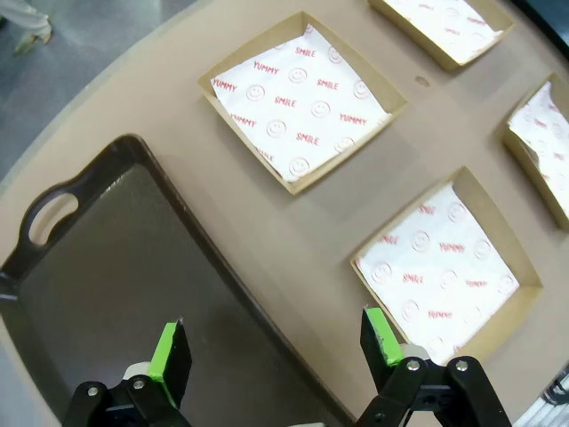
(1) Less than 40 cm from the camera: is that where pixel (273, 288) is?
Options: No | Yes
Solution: Yes
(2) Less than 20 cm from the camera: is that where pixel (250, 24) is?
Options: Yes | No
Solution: No
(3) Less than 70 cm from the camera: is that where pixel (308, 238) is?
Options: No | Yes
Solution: Yes
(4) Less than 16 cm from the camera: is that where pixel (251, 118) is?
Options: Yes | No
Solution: No
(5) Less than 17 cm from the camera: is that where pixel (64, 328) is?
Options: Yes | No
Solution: No
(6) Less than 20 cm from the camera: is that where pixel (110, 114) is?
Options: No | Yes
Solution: No
